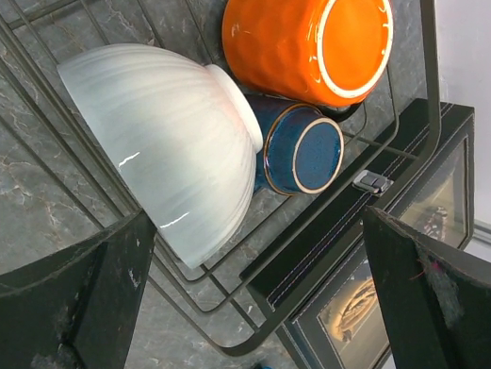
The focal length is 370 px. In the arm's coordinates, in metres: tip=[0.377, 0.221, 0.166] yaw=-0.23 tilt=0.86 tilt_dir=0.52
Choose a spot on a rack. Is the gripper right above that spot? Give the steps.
Rack: pixel (10, 25)
Where the gripper would land: (232, 200)
Error right in the picture: about -0.052 m
Error up in the picture: about 0.076 m
Picture right, in the arm's axes = (cos(yaw), sin(yaw)) = (cos(-0.23), sin(-0.23)) = (0.974, -0.228)
Picture up, in the arm's axes = (-sin(yaw), cos(yaw)) = (0.228, 0.974)
Move = error right * picture right + error up * picture up = -0.052 * (0.974, -0.228) + 0.076 * (0.228, 0.974) = (-0.033, 0.086) m
Goal = tip + move = (0.377, 0.221) + (-0.033, 0.086) = (0.344, 0.307) m
Distance to move = sqrt((-0.033)^2 + 0.086^2) = 0.092 m
Lined up (within 0.02 m)? 0.092 >= 0.02, so no
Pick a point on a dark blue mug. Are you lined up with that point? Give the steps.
Dark blue mug: pixel (299, 159)
Where the gripper would land: (232, 200)
Error right in the picture: about 0.072 m
Error up in the picture: about -0.003 m
Picture right, in the arm's axes = (cos(yaw), sin(yaw)) = (cos(-0.23), sin(-0.23)) = (0.974, -0.228)
Picture up, in the arm's axes = (-sin(yaw), cos(yaw)) = (0.228, 0.974)
Move = error right * picture right + error up * picture up = 0.072 * (0.974, -0.228) + (-0.003) * (0.228, 0.974) = (0.069, -0.019) m
Goal = tip + move = (0.377, 0.221) + (0.069, -0.019) = (0.446, 0.202) m
Distance to move = sqrt(0.069^2 + (-0.019)^2) = 0.072 m
Lined up (within 0.02 m)? 0.072 >= 0.02, so no
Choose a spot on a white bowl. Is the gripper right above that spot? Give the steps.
White bowl: pixel (171, 120)
Where the gripper would land: (232, 200)
Error right in the picture: about -0.021 m
Error up in the picture: about 0.038 m
Picture right, in the arm's axes = (cos(yaw), sin(yaw)) = (cos(-0.23), sin(-0.23)) = (0.974, -0.228)
Picture up, in the arm's axes = (-sin(yaw), cos(yaw)) = (0.228, 0.974)
Move = error right * picture right + error up * picture up = -0.021 * (0.974, -0.228) + 0.038 * (0.228, 0.974) = (-0.012, 0.042) m
Goal = tip + move = (0.377, 0.221) + (-0.012, 0.042) = (0.365, 0.263) m
Distance to move = sqrt((-0.012)^2 + 0.042^2) = 0.044 m
Lined up (within 0.02 m)? 0.044 >= 0.02, so no
